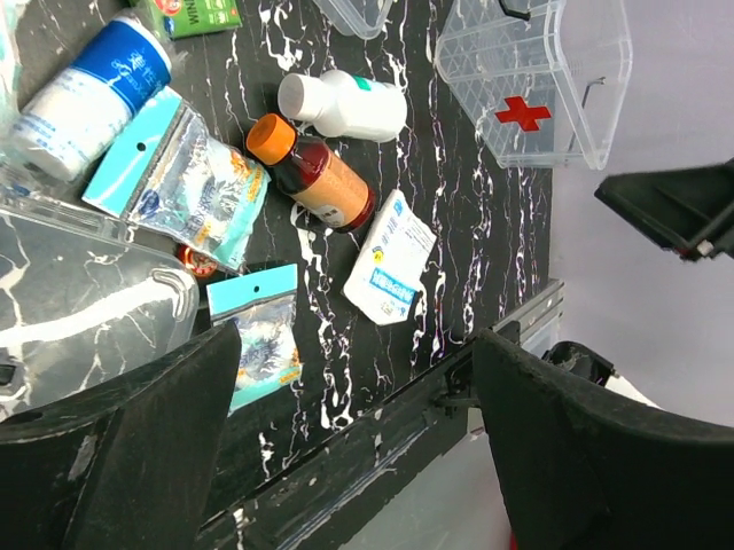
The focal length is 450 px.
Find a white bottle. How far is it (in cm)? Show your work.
Position in the image: (348, 105)
Edges: (339, 135), (345, 73)
Span in the image = √((345 − 339)² + (135 − 73)²) = 62 px
Real span ≈ 4.2 cm
Depth = focal length × real span ÷ span in the image = 450 × 4.2 ÷ 62 = 30.5 cm
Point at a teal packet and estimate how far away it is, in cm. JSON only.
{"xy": [258, 298], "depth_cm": 31.2}
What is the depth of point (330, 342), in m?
0.390
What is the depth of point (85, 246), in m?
0.238
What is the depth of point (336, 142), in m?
0.362
